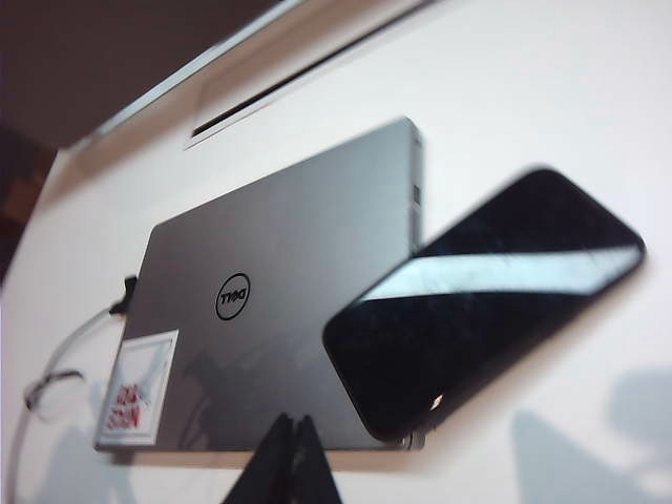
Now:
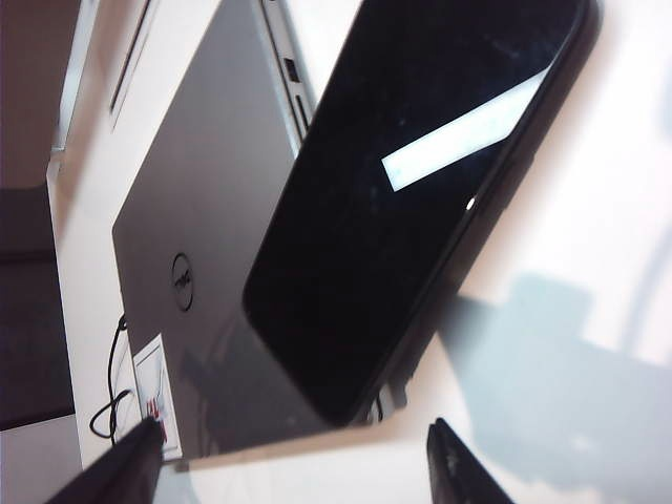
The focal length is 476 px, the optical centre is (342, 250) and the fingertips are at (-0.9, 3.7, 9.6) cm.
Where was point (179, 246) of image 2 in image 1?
[243, 267]
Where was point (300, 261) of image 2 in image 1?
[391, 319]
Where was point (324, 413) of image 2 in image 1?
[373, 428]
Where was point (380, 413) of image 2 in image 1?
[410, 443]
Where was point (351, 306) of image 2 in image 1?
[425, 360]
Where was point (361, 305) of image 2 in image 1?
[434, 362]
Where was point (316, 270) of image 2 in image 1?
[403, 329]
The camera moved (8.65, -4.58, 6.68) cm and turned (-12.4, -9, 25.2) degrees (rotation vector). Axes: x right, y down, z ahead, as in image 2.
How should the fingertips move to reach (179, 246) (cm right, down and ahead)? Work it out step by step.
Match in image 1: (243, 267)
Lens distortion: small
Corrected for the turn = (243, 267) rotated by (12.4, 9, -25.2) degrees = (311, 191)
Shift in x = 311 - 179 = 132 px
Pixels from centre = 311 - 342 = -31 px
Depth = (focal length * move right - pixels from centre * move ahead) / shift = (476 * 8.65 - (-31) * 6.68) / 132 = (4117.4 - (-207.08)) / 132 = 4324.48 / 132 = 32.8 cm
Right of the camera = (x - centre x) * depth / focal length = (179 - 342) * 32.8 / 476 = -11.2 cm
Down from the camera = (y - centre y) * depth / focal length = (246 - 250) * 32.8 / 476 = -0.3 cm
Offset = (right, down, depth) - fingertips = (-11.2, -0.3, 32.8) - (-0.9, 3.7, 9.6) = (-10.3, -4.0, 23.2) cm
Is that point where the fingertips would close? no
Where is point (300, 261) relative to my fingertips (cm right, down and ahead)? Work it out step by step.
Match in image 1: (391, 319)
Lens distortion: small
Corrected for the turn = (391, 319) rotated by (12.4, 9, -25.2) degrees = (469, 174)
Shift in x = 469 - 300 = 169 px
Pixels from centre = 469 - 342 = 127 px
Depth = (focal length * move right - pixels from centre * move ahead) / shift = (476 * 8.65 - 127 * 6.68) / 169 = (4117.4 - 848.36) / 169 = 3269.04 / 169 = 19.3 cm
Right of the camera = (x - centre x) * depth / focal length = (300 - 342) * 19.3 / 476 = -1.7 cm
Down from the camera = (y - centre y) * depth / focal length = (261 - 250) * 19.3 / 476 = 0.4 cm
Offset = (right, down, depth) - fingertips = (-1.7, 0.4, 19.3) - (-0.9, 3.7, 9.6) = (-0.8, -3.3, 9.7) cm
Is that point where the fingertips would close? no
